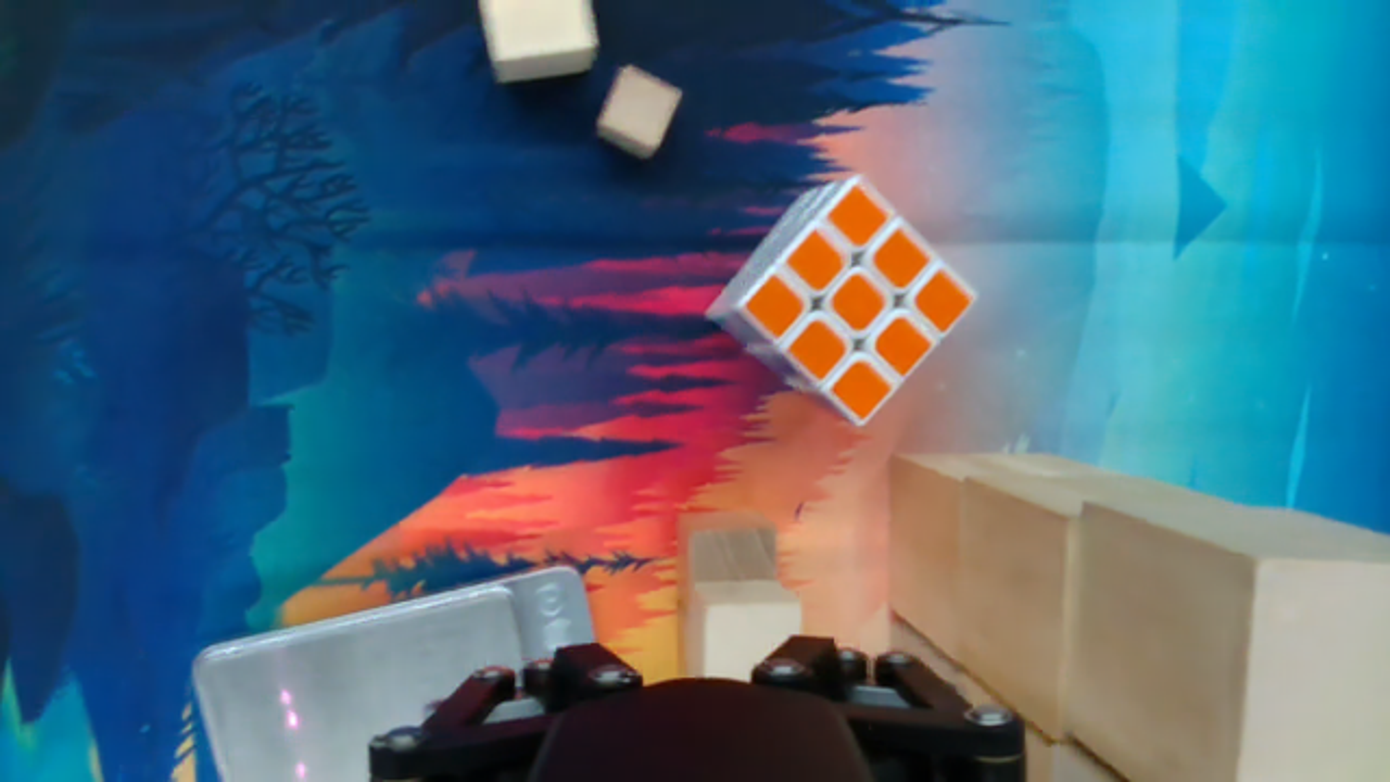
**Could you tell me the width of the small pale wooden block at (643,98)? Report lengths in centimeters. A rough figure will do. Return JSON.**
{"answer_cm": 2}

